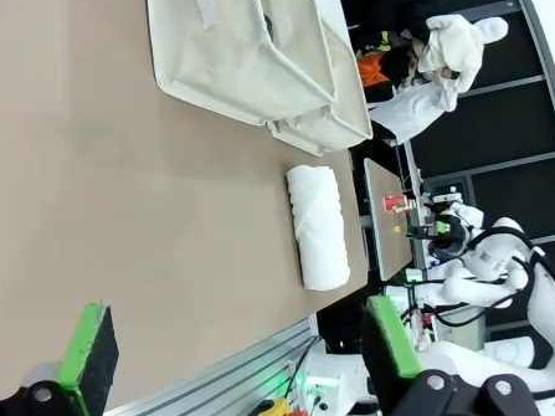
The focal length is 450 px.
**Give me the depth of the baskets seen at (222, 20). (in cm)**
45.3 cm.

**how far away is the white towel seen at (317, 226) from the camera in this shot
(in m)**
0.734 m.

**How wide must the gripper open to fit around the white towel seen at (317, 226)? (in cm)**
8.7 cm.

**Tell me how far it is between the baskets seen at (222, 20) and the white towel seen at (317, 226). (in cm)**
39.9 cm.

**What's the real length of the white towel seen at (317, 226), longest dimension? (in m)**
0.209 m.

